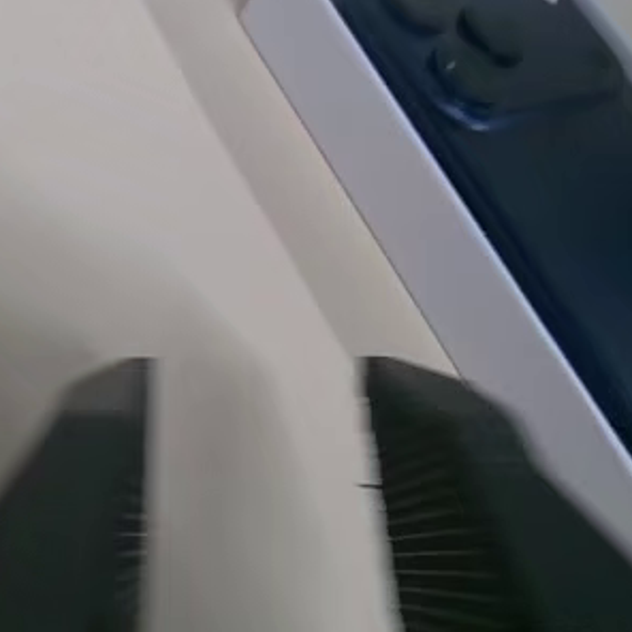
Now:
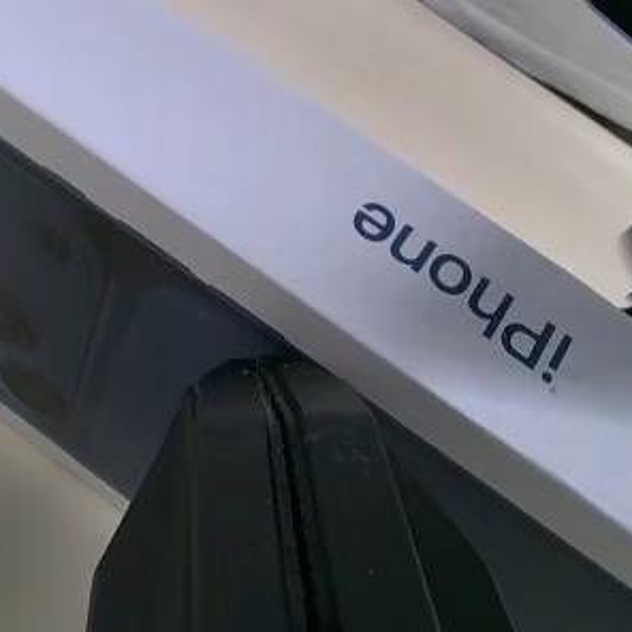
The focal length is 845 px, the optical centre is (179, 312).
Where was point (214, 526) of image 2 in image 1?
on the gripper
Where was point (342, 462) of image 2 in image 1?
on the gripper
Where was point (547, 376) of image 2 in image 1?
out of view
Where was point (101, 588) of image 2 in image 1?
on the gripper
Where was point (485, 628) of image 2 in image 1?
on the gripper
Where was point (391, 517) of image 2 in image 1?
on the gripper
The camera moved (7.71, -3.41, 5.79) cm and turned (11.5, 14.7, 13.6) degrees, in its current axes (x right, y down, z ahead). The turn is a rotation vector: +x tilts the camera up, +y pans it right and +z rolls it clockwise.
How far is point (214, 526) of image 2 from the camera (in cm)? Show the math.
Same point in image 1: it moves with the camera, so can't triangulate
Depth: about 6.4 cm
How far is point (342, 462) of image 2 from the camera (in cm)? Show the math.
Same point in image 1: it moves with the camera, so can't triangulate
Depth: about 7.1 cm
